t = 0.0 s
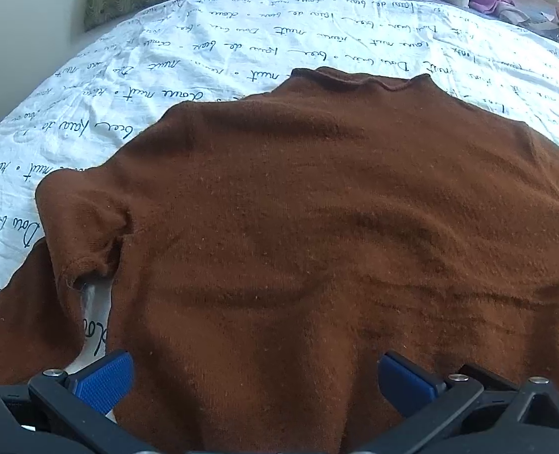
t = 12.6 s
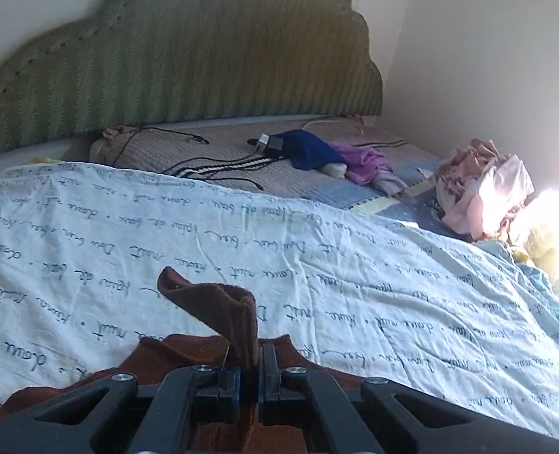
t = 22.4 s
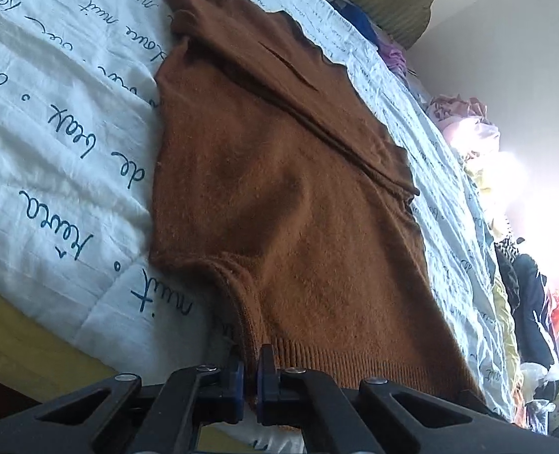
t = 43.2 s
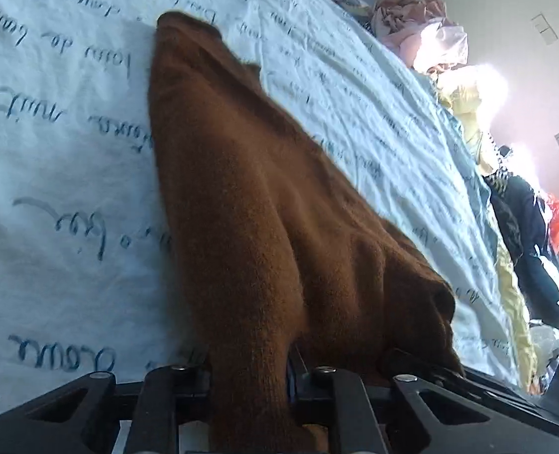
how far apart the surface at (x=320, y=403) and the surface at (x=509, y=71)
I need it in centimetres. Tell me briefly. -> Estimated: 235.5 centimeters.
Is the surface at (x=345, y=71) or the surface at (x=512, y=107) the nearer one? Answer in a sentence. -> I'd say the surface at (x=345, y=71).
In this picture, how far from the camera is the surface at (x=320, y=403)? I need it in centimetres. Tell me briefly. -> Close to 9.2 centimeters.
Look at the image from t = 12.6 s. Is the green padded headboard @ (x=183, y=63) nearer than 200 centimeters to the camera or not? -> Yes.
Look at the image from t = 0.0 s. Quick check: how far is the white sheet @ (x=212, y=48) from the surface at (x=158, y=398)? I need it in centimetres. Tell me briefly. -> 43.0 centimeters
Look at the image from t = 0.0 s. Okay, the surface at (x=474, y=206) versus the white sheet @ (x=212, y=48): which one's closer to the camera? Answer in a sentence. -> The surface at (x=474, y=206) is in front.
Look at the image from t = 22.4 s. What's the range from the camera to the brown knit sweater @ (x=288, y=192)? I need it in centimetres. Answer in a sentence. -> Its depth is about 29.5 centimeters.
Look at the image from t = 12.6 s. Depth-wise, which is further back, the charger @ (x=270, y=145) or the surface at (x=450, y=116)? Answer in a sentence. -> The farther one is the surface at (x=450, y=116).
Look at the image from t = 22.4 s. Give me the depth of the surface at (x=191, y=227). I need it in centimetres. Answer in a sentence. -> It's about 20.9 centimeters away.
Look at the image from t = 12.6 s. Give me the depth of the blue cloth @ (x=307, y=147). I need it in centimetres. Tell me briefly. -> Maybe 108.3 centimeters.
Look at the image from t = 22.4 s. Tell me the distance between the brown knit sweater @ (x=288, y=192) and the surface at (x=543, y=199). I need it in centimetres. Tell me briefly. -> 246.5 centimeters
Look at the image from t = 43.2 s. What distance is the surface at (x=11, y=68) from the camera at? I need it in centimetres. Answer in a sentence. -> I'd say 16.6 centimeters.
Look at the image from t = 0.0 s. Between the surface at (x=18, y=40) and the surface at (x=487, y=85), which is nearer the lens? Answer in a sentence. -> The surface at (x=487, y=85) is closer.
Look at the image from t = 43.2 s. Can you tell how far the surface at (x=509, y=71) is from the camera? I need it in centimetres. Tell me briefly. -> Depth: 174.6 centimeters.
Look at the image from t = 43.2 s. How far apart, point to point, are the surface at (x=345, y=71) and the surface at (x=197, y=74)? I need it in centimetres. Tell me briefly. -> Approximately 30.7 centimeters.
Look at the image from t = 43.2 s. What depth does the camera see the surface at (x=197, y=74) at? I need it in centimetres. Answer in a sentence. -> Its depth is about 25.0 centimeters.
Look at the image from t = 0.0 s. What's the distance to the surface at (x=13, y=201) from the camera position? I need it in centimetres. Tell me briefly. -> Maybe 29.1 centimeters.
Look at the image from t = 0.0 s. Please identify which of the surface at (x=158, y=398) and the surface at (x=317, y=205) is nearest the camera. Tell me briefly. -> Looks like the surface at (x=158, y=398).
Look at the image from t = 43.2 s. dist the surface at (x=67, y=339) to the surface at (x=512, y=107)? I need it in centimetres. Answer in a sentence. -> I'd say 240.1 centimeters.
